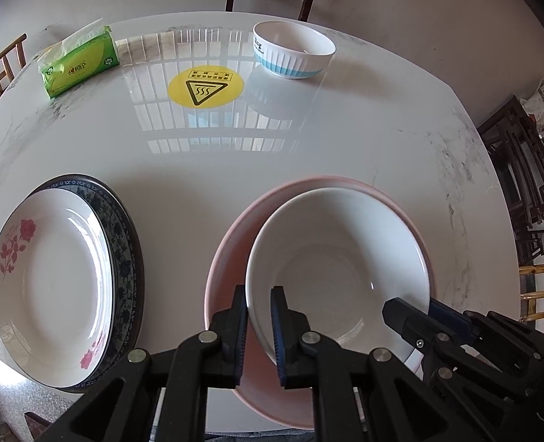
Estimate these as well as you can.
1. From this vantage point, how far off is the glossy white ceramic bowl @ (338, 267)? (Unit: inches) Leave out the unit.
6.7
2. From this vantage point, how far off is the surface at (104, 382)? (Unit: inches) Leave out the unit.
1.8
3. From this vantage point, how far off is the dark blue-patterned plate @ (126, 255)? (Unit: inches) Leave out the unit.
6.0
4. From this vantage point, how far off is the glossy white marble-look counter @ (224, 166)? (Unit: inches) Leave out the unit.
8.7
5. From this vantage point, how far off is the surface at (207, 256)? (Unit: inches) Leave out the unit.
7.4
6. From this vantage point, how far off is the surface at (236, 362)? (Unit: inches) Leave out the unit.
2.7
